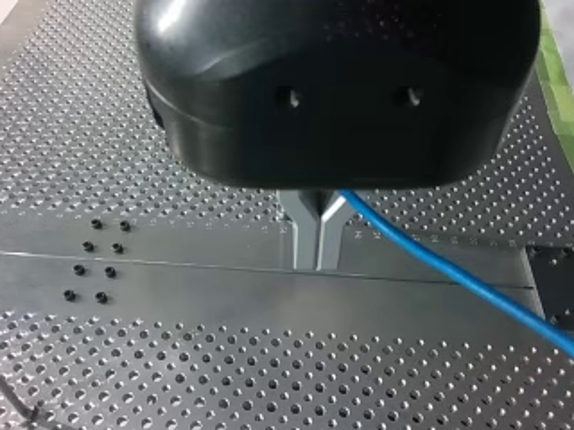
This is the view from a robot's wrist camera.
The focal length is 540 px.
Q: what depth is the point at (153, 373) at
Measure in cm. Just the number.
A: 46.4
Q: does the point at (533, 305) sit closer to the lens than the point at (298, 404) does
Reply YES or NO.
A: NO.
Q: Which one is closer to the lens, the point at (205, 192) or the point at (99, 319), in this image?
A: point at (99, 319)
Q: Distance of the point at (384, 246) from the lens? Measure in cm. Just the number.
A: 56.8
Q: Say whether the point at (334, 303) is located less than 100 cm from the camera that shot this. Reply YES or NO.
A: YES.
